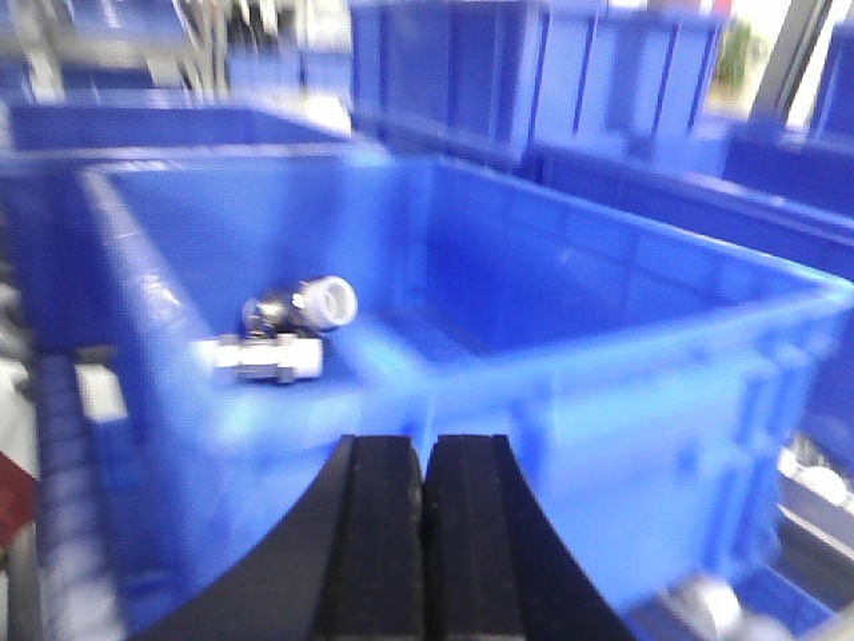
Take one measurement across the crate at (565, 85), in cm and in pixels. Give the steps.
Physical span ≈ 49.0 cm
Opposite edges: (353, 79), (707, 89)
Span in pixels = √((707 - 353)² + (89 - 79)²) = 354 px
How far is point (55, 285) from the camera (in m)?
0.557
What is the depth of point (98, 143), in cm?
86.5
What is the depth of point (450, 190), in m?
0.624
